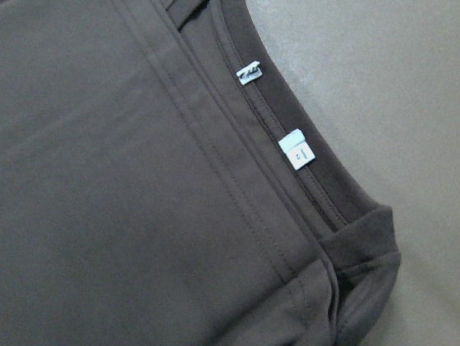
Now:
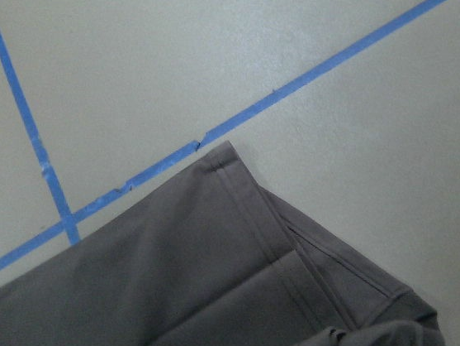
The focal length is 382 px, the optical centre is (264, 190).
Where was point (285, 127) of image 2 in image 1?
out of view
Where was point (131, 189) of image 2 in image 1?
out of view
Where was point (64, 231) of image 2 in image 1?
out of view
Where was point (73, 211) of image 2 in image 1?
out of view
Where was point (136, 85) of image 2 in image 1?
out of view
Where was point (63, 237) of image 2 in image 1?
out of view
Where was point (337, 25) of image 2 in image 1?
out of view
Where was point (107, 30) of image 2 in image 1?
out of view
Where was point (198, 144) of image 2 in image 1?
out of view
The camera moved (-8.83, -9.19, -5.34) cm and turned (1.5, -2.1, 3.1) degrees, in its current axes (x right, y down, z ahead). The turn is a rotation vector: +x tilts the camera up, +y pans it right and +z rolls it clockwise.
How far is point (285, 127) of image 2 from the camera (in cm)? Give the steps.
Same point in image 1: out of view, so can't triangulate
Depth ≈ 31.4 cm
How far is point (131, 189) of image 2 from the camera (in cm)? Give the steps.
Same point in image 1: out of view, so can't triangulate
Depth ≈ 32.1 cm
